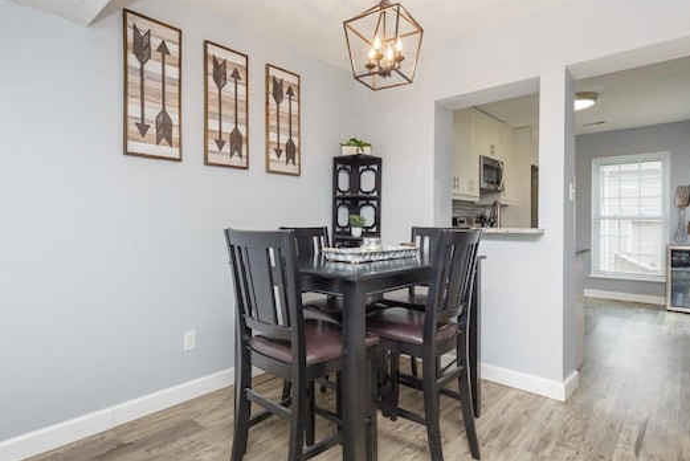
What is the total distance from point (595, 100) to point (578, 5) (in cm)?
197

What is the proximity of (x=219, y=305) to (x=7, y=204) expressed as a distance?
1.27 metres

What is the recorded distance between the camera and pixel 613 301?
602cm

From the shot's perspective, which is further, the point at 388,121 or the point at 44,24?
the point at 388,121

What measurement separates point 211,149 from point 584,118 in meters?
4.94

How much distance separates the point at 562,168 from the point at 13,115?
3007 mm

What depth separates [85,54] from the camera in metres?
1.91

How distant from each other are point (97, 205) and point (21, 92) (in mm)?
613

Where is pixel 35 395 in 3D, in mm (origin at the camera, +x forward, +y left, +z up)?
(1806, 1458, -773)

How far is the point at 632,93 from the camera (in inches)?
169

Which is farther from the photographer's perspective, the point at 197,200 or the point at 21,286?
the point at 197,200

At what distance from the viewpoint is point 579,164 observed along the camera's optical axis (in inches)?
249

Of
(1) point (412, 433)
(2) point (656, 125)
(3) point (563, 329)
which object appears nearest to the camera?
(1) point (412, 433)

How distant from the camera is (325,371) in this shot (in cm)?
151

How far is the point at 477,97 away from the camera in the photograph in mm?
3072

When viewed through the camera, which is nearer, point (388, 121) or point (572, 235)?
point (572, 235)

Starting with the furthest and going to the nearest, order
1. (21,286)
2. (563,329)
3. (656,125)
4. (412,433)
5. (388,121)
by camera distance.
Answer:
(656,125), (388,121), (563,329), (412,433), (21,286)

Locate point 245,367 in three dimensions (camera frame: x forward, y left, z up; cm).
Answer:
(162, 41, -56)

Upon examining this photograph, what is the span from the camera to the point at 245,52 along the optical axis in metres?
2.68

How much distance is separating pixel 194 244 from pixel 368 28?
1.87 m

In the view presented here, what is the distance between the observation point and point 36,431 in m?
1.81

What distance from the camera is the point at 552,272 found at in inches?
105

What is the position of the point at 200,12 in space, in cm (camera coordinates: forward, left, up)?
(241, 92, 138)
